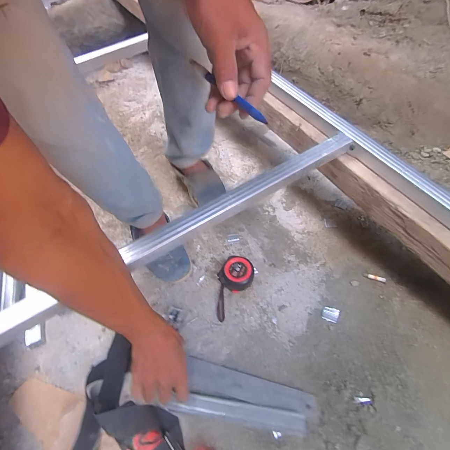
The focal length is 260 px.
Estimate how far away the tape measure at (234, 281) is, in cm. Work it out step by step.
Opposite edges: (253, 265), (216, 313)
Actual size ≈ 13.0 cm
Size in the image = √((253 - 216)² + (313 - 265)²) = 61 px
Distance = focal length × actual size / size in the image = 260 × 13.0 / 61 = 55.4 cm
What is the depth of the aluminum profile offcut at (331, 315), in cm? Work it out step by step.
Opposite edges: (321, 312), (339, 317)
Actual size ≈ 3.6 cm
Size in the image = √((339 - 321)² + (317 - 312)²) = 19 px
Distance = focal length × actual size / size in the image = 260 × 3.6 / 19 = 49.3 cm
